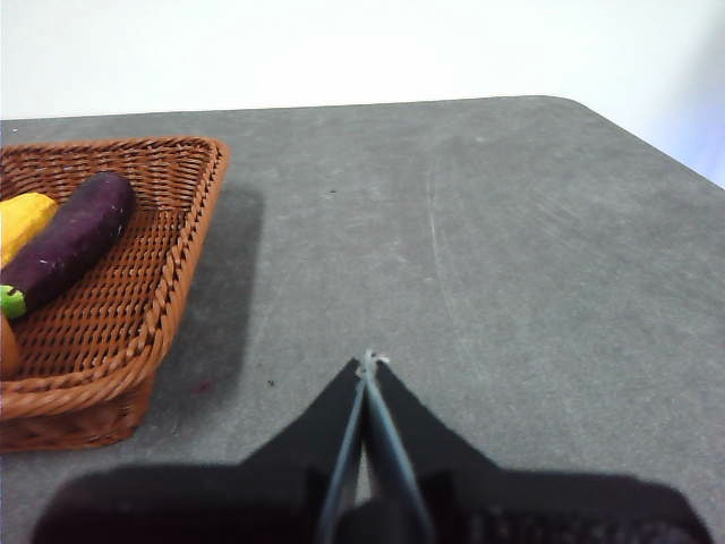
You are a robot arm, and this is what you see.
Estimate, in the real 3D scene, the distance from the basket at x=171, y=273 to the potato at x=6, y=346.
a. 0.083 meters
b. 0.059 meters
a
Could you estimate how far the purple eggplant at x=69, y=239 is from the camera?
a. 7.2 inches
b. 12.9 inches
b
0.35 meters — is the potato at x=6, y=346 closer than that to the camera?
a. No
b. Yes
b
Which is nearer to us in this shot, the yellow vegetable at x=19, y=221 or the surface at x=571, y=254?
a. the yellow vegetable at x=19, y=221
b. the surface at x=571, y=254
a
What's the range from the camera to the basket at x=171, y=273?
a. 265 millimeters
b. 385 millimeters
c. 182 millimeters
a
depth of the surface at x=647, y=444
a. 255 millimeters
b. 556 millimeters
a
